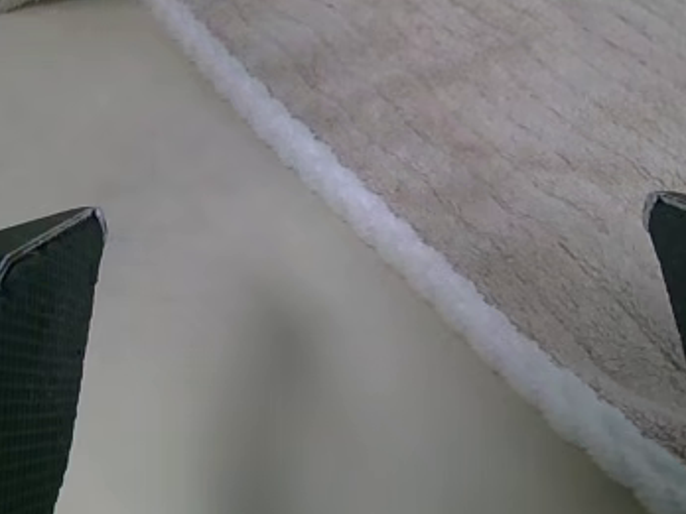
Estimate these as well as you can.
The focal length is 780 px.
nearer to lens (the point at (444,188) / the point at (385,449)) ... point at (385,449)
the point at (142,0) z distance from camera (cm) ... 22.6
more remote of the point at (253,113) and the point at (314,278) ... point at (253,113)
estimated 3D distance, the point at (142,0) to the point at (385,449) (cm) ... 15.3
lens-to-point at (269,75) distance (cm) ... 20.9
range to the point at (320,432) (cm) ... 14.9
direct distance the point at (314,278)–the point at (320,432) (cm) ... 3.5
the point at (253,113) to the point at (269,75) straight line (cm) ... 1.5
